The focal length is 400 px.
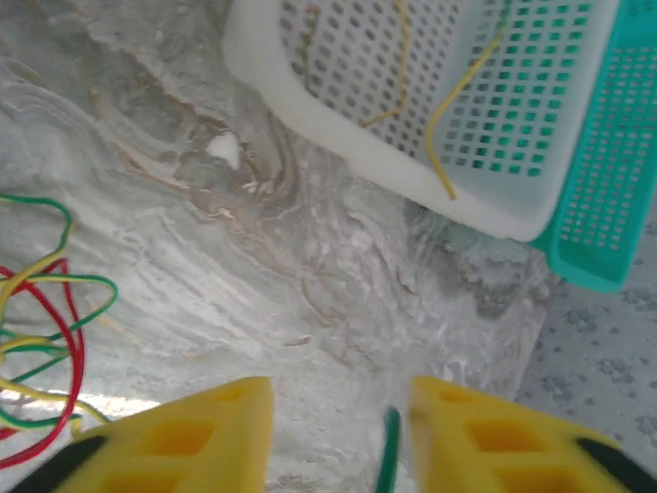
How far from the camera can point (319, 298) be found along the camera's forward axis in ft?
1.000

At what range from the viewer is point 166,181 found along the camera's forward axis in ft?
0.704

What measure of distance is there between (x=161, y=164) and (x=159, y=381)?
12.5cm

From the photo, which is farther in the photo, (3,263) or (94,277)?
(94,277)

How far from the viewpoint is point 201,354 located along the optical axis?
250 mm

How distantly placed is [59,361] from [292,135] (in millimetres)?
179

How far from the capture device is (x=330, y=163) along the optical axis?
0.284 metres

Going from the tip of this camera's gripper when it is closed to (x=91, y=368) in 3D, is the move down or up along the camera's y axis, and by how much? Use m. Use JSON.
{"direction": "down", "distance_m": 0.028}

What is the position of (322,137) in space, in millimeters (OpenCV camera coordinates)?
(-4, -40, 146)

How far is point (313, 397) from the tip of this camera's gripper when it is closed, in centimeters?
24.7

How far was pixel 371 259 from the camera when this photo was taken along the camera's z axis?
0.334m

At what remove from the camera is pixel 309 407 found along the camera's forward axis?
0.323m

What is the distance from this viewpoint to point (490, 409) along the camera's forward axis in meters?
0.073

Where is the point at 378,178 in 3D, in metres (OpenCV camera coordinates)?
(0.019, -0.029, 0.169)

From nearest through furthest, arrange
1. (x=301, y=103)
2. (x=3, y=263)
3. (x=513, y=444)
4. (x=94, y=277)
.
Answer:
(x=513, y=444), (x=301, y=103), (x=3, y=263), (x=94, y=277)

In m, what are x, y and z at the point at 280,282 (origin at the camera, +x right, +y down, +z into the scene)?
(-0.036, 0.025, 0.278)

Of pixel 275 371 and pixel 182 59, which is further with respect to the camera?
pixel 275 371

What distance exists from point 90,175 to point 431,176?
0.531ft

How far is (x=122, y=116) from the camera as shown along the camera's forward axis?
194mm

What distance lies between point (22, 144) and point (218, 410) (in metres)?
0.167

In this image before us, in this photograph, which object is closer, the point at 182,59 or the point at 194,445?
the point at 194,445

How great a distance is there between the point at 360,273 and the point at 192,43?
0.656ft

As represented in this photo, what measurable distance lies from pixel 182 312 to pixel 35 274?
0.248ft

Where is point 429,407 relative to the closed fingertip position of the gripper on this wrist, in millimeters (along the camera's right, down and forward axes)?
(17, -5, -18)

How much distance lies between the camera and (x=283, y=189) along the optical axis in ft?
0.865

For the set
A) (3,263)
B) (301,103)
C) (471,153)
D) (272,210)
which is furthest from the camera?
(471,153)

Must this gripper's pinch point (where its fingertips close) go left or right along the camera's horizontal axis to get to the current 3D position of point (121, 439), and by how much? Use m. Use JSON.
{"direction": "left", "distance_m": 0.035}
